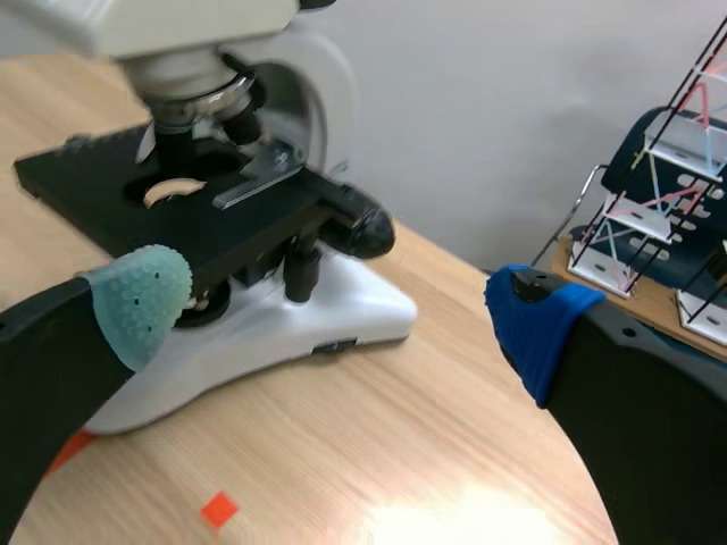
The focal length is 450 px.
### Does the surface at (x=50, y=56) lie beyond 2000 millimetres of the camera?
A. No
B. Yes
A

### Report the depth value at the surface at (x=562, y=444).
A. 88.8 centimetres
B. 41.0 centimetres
B

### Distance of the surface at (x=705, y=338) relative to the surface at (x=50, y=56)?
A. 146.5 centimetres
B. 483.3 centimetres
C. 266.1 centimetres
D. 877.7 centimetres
A

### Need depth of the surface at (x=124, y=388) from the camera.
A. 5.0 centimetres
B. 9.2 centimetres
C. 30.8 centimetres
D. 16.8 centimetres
C

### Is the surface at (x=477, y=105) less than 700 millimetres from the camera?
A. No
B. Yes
A

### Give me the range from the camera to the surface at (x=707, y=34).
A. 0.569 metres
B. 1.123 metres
B

